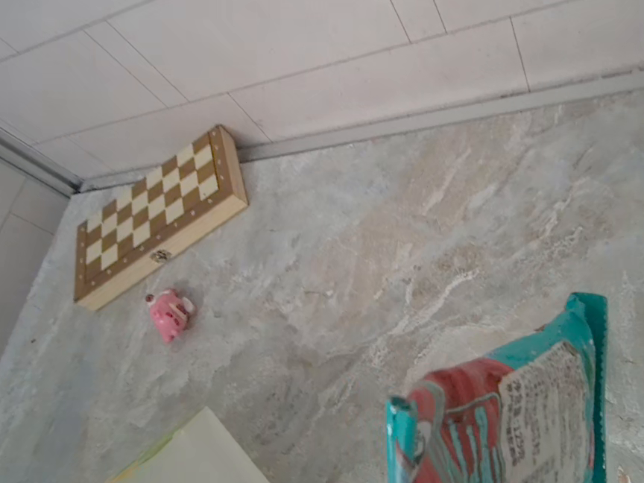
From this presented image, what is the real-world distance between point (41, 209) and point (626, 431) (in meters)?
0.862

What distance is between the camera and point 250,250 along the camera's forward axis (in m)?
0.581

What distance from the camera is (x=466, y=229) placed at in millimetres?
442

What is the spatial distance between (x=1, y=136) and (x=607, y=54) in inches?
32.06

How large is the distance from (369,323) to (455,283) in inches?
3.40

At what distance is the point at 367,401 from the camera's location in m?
0.426

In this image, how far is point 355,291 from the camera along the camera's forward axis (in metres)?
0.479

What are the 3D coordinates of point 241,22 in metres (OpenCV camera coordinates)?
(-0.075, -0.203, 0.517)

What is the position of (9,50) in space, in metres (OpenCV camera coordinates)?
(-0.349, -0.206, 0.637)

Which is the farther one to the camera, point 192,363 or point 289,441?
point 192,363

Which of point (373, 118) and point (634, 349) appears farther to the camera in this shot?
point (373, 118)

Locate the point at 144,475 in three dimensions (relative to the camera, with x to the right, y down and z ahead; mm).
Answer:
(-106, 135, 334)

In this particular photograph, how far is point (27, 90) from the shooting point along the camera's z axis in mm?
703

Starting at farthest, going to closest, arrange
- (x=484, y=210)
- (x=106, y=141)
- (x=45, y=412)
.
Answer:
(x=106, y=141), (x=45, y=412), (x=484, y=210)

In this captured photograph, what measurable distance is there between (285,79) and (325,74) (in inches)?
1.94

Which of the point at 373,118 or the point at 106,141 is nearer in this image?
the point at 373,118

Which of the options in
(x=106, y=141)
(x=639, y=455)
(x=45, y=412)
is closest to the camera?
(x=639, y=455)

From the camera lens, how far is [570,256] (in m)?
0.379

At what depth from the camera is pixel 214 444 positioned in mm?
403

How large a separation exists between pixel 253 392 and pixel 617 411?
31.9cm

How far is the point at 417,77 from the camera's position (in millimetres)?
519

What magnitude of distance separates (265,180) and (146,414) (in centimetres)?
26.8

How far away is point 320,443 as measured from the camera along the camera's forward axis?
434mm
